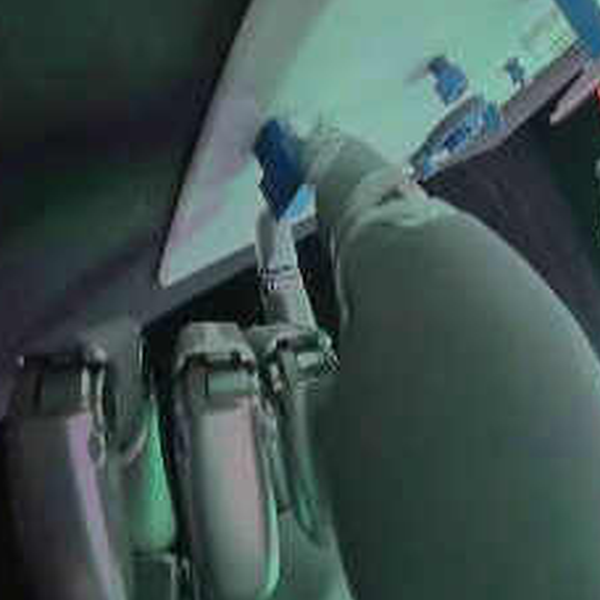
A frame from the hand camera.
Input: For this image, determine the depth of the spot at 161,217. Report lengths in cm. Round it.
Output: 15 centimetres
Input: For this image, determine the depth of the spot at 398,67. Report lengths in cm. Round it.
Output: 11 centimetres
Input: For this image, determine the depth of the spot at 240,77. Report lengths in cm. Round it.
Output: 9 centimetres
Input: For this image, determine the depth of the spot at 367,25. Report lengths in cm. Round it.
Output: 8 centimetres
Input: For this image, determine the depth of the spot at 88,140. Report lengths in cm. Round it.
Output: 9 centimetres
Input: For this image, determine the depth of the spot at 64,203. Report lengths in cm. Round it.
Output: 10 centimetres
